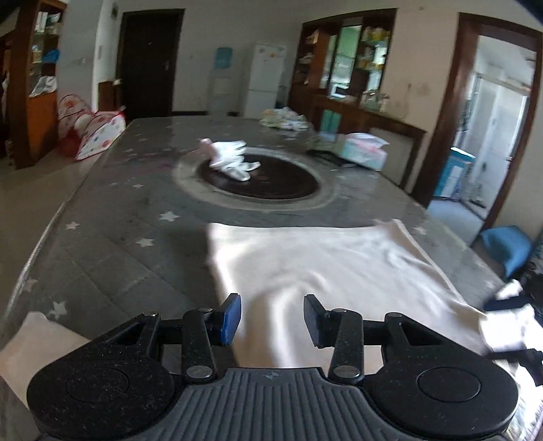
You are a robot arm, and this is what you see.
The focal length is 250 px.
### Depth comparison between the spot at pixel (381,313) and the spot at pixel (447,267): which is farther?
the spot at pixel (447,267)

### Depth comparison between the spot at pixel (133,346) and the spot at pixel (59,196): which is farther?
the spot at pixel (59,196)

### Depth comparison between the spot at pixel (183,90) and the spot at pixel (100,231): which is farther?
the spot at pixel (183,90)

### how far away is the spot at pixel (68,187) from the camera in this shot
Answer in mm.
approximately 1558 millimetres

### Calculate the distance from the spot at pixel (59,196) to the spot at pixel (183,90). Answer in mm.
approximately 2915 millimetres

